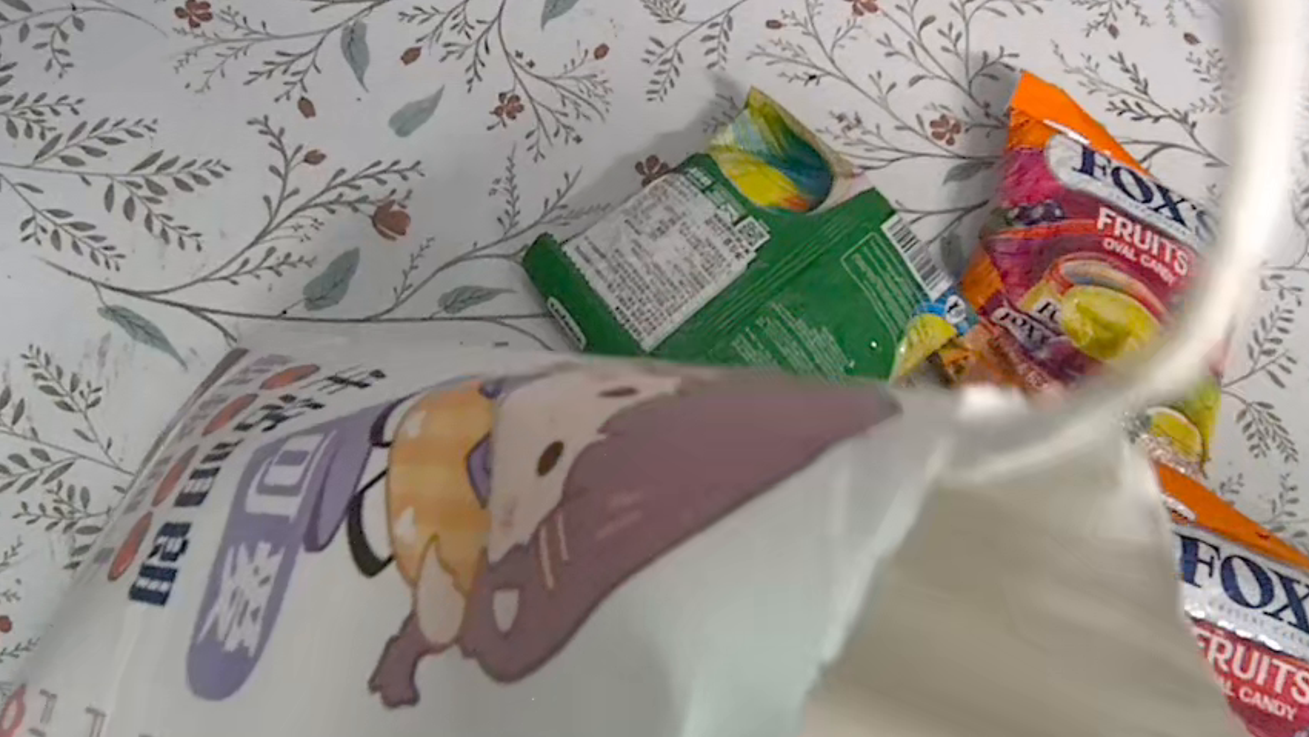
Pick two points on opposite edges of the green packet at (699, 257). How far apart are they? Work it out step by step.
Actual span: about 17.5 cm
Opposite edges: (534, 240), (952, 283)
Span in the image = sqrt((952 - 534)^2 + (283 - 240)^2) = 420 px
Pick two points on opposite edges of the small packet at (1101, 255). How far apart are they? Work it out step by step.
Actual span: about 8.5 cm
Opposite edges: (986, 224), (1188, 279)
Span in the image = sqrt((1188 - 986)^2 + (279 - 224)^2) = 209 px
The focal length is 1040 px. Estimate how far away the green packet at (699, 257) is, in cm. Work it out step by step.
Depth = focal length * actual span / span in the image = 1040 * 17.5 / 420 = 43.3 cm
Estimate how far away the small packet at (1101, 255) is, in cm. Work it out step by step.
Depth = focal length * actual span / span in the image = 1040 * 8.5 / 209 = 42.3 cm
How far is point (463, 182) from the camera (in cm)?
44.9
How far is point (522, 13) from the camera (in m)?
0.483
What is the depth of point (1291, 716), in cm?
38.2
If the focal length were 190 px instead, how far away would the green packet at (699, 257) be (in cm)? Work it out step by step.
Depth = focal length * actual span / span in the image = 190 * 17.5 / 420 = 7.9 cm
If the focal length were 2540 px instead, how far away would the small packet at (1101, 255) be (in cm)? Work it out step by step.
Depth = focal length * actual span / span in the image = 2540 * 8.5 / 209 = 103.3 cm
